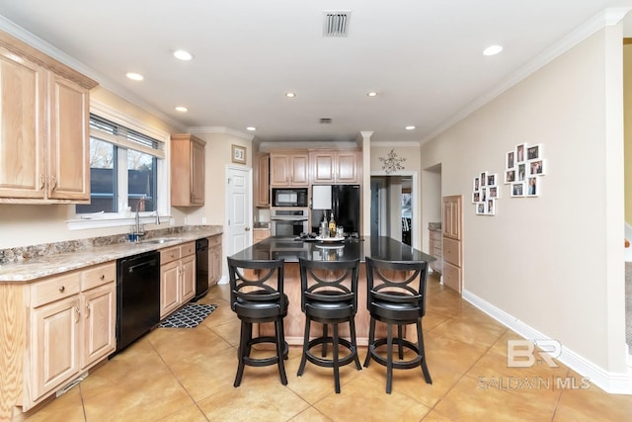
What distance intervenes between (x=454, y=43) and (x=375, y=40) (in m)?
0.69

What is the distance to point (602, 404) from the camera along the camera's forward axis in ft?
6.16

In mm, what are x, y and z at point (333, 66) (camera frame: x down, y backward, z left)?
(-1432, -2785, -172)

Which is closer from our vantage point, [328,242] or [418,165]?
[328,242]

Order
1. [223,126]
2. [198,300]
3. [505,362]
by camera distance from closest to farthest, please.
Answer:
[505,362] < [198,300] < [223,126]

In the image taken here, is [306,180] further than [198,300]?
Yes

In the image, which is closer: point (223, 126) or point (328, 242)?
point (328, 242)

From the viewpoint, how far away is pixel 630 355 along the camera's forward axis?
2.15m

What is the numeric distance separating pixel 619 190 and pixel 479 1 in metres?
1.68

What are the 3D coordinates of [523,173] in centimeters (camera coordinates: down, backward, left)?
(-38, -285, -211)

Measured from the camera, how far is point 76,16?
2062 mm

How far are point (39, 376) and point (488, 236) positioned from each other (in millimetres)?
4332

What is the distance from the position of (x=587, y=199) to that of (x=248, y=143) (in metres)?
4.84

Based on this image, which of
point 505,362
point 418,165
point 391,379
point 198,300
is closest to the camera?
point 391,379

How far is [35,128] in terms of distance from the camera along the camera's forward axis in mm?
2061

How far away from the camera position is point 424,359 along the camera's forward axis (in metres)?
2.13

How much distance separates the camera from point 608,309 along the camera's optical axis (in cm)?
204

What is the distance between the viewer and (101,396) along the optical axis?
1985mm

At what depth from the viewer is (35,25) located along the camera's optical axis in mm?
2162

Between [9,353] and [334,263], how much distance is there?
2.12 m

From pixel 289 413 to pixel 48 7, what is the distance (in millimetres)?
3221

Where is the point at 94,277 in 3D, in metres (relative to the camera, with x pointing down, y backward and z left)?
(0.52, -2.22, 1.75)

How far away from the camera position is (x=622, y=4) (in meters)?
1.95
